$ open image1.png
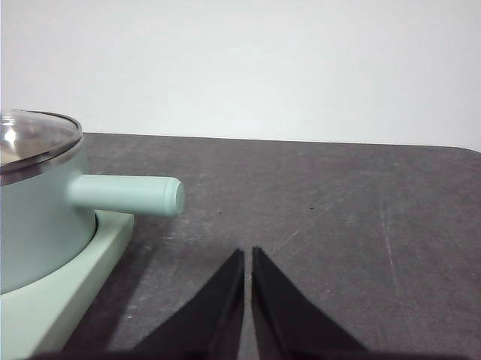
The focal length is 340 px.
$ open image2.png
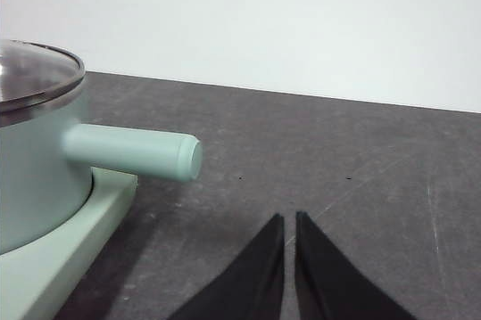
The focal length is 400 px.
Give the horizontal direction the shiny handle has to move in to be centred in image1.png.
right

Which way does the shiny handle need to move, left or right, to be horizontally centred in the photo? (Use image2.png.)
right

